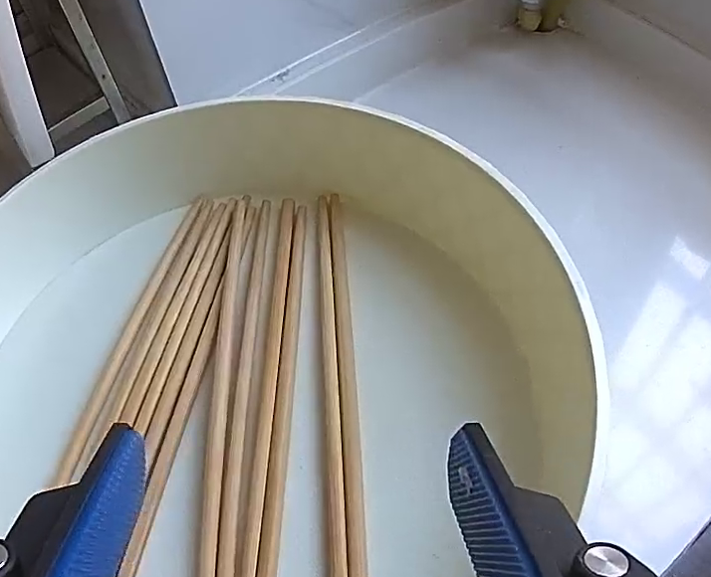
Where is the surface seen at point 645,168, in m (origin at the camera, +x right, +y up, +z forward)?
(0.182, 0.074, 0.347)

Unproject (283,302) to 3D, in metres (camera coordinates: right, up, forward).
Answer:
(-0.032, -0.006, 0.274)

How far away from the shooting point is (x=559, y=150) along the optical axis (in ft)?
1.18

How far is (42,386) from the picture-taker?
263mm

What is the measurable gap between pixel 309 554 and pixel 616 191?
0.862ft

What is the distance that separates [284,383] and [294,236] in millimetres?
81

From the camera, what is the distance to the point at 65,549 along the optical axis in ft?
0.24

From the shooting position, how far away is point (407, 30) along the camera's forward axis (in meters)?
0.39

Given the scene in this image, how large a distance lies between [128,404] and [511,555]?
0.21 metres

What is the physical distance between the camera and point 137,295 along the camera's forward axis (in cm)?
28.9

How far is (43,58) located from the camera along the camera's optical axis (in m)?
0.46

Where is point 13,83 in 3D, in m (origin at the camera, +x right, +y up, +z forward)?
(-0.163, 0.101, 0.250)

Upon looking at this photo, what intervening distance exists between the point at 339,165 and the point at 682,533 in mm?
234

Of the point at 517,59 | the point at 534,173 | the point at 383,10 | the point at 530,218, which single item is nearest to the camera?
the point at 530,218

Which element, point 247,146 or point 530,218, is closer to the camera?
point 530,218

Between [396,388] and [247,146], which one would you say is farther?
[247,146]

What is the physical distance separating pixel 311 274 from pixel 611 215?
0.17m

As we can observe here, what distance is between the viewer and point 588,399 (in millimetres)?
187

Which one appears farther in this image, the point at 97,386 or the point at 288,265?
the point at 288,265

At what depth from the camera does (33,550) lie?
0.07 m

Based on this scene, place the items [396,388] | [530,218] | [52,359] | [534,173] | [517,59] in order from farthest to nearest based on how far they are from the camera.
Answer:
[517,59] → [534,173] → [52,359] → [396,388] → [530,218]

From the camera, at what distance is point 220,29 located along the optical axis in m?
0.32

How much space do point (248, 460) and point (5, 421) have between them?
0.12m
